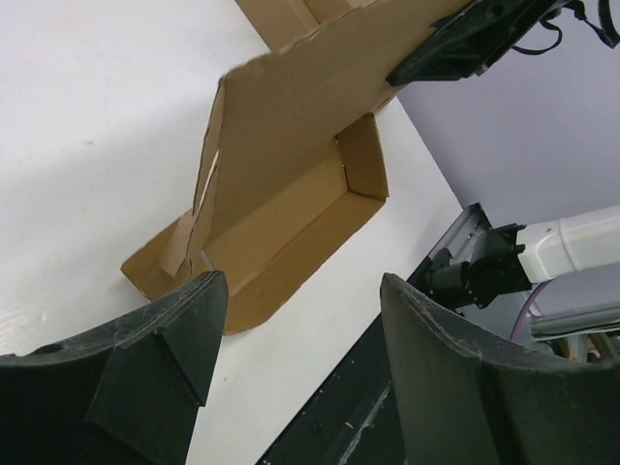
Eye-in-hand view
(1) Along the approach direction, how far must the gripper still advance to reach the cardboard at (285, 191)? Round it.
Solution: Roughly 7 inches
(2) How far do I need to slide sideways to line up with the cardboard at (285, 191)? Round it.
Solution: Left 1 inch
